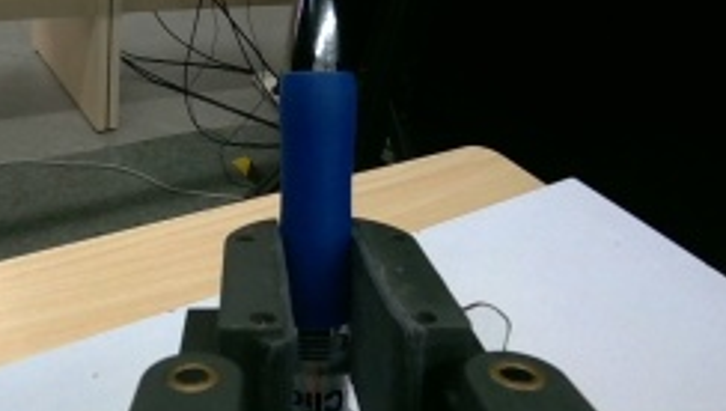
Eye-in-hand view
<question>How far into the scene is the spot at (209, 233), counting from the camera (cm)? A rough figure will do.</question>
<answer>45 centimetres</answer>
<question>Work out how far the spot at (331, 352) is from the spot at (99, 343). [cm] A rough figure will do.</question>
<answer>27 centimetres</answer>
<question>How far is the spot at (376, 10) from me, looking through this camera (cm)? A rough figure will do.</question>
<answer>141 centimetres</answer>
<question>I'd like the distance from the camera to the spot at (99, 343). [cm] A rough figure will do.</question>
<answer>32 centimetres</answer>
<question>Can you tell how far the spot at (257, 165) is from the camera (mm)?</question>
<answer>1773 millimetres</answer>
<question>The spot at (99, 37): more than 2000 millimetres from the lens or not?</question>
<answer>no</answer>
